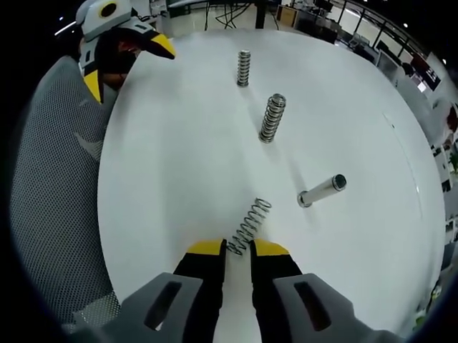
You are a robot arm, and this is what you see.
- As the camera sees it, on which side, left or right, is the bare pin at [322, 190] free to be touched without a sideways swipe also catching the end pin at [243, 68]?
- right
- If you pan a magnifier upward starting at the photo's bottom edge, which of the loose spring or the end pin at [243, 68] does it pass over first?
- the loose spring
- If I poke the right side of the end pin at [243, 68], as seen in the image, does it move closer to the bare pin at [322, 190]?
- no
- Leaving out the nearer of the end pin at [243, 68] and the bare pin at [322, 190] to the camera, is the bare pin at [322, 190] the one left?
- no
